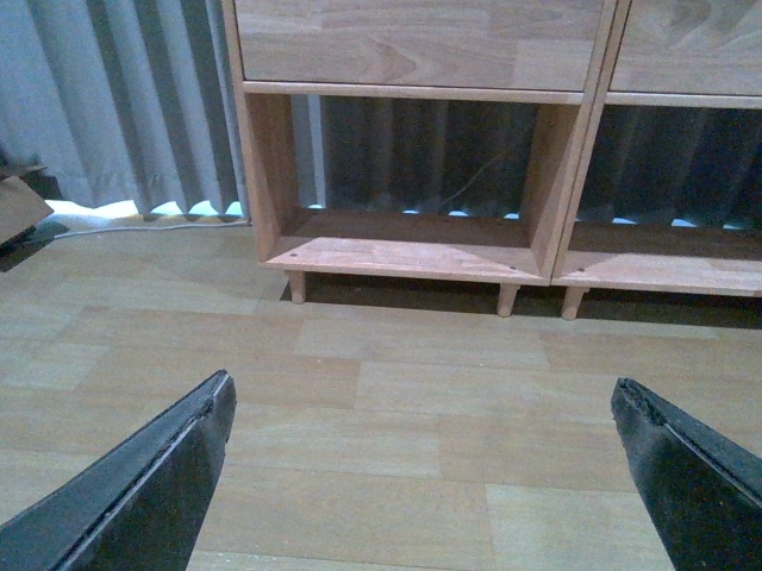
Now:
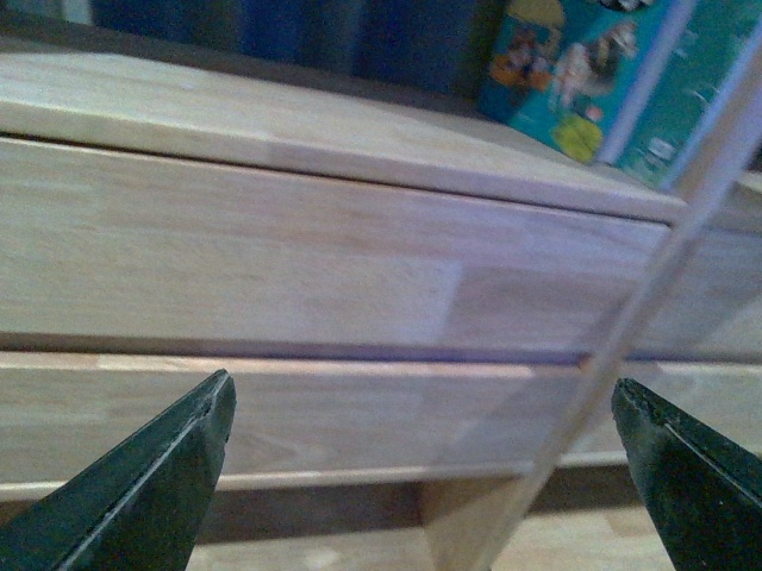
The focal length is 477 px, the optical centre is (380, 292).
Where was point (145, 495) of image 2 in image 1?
on the gripper
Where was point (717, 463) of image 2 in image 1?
on the gripper
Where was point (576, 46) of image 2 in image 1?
out of view
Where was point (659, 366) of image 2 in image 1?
out of view
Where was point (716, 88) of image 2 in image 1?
out of view
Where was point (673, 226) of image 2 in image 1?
out of view
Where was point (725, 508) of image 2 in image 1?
on the gripper
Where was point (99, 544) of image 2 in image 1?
on the gripper
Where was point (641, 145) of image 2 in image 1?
out of view
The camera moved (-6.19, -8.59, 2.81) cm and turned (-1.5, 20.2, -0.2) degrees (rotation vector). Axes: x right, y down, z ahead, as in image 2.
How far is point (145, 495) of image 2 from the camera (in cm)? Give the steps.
In image 1: it moves with the camera, so can't triangulate
Depth by eye ≈ 6.9 cm
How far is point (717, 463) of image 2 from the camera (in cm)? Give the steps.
In image 1: it moves with the camera, so can't triangulate
Depth by eye ≈ 7.3 cm
